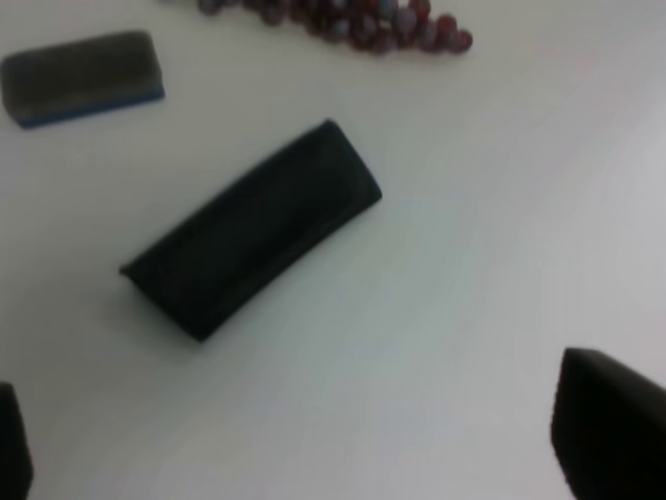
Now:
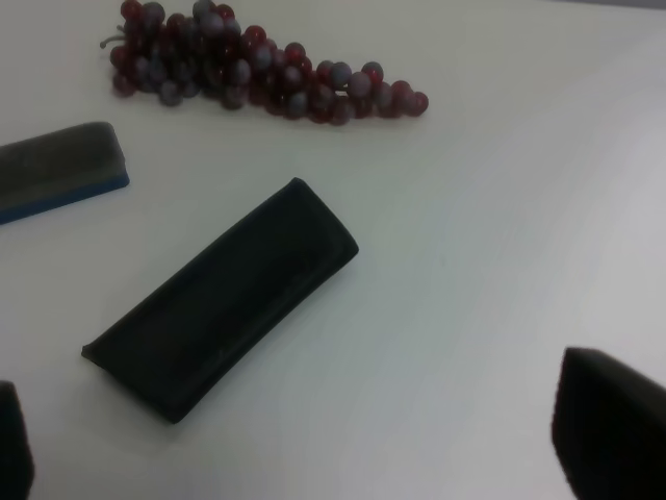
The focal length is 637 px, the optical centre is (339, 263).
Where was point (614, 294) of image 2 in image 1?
[620, 265]
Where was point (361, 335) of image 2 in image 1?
[374, 279]
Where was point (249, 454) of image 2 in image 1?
[262, 377]
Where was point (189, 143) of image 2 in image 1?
[227, 58]
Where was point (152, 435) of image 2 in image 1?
[177, 350]
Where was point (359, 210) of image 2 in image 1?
[387, 152]
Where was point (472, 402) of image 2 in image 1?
[468, 354]
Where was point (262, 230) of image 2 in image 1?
[292, 168]
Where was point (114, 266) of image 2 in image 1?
[149, 183]
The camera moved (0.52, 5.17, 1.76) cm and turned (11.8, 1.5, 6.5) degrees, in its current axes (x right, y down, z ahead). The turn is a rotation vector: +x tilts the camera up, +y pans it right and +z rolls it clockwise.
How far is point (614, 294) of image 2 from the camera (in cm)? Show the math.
Same point in image 1: (620, 265)
Lens distortion: small
Without the rotation = (620, 265) rotated by (-11.8, -1.5, -6.5) degrees = (611, 366)
Parallax in y = 366 − 294 = 72 px
Pixels from centre = 366 − 263 = 103 px
Depth = (focal length × move down − pixels from centre × move ahead) / parallax = (637 × 5.17 − 103 × 1.76) / 72 = (3293.29 − 181.28) / 72 = 3112.01 / 72 = 43.2 cm
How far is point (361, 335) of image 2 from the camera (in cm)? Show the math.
Same point in image 1: (374, 279)
Lens distortion: small
Without the rotation = (374, 279) rotated by (-11.8, -1.5, -6.5) degrees = (367, 409)
Parallax in y = 409 − 335 = 74 px
Pixels from centre = 409 − 263 = 146 px
Depth = (focal length × move down − pixels from centre × move ahead) / parallax = (637 × 5.17 − 146 × 1.76) / 74 = (3293.29 − 256.96) / 74 = 3036.33 / 74 = 41.0 cm
